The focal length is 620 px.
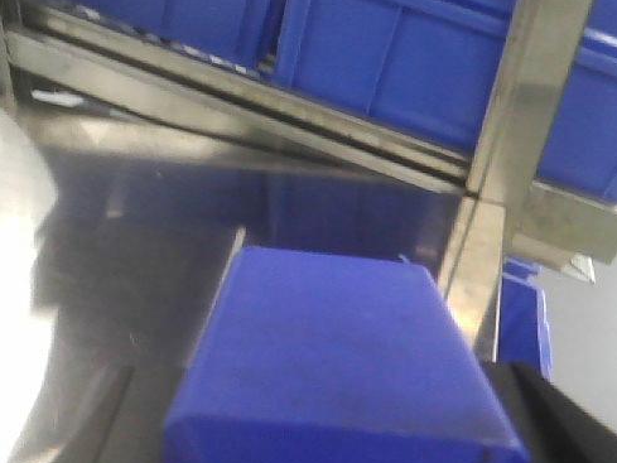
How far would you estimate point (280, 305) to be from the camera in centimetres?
10.2

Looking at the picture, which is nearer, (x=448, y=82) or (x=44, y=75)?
(x=448, y=82)

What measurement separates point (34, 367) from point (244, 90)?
0.424 metres

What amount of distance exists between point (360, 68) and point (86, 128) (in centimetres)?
31.1

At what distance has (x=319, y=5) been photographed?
2.248 feet

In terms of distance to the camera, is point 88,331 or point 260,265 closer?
point 260,265

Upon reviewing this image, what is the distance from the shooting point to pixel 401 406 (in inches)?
3.03

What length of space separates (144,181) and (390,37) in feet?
0.988

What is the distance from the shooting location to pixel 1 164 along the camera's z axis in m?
0.617

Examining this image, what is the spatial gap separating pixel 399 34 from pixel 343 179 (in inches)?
6.53

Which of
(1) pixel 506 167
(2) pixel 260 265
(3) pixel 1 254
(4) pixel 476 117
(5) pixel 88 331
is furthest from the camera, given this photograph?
(4) pixel 476 117

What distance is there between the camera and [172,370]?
10.3 centimetres

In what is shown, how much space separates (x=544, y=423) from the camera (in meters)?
0.094

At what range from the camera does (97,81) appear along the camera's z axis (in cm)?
73.3

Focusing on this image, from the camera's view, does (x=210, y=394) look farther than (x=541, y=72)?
No

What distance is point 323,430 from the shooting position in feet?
0.234

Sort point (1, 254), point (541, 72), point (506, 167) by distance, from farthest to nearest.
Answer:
point (506, 167) → point (541, 72) → point (1, 254)

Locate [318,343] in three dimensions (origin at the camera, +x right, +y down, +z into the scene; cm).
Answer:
(0.2, 1.6, 9.1)

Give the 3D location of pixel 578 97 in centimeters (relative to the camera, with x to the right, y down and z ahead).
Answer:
(27.9, -13.8, 64.9)

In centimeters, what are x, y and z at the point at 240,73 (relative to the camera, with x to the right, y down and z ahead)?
(-7.9, -18.4, 73.8)

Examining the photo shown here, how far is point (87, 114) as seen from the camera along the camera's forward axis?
73.8 centimetres

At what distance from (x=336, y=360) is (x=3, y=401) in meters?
0.352

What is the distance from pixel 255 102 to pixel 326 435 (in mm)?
686
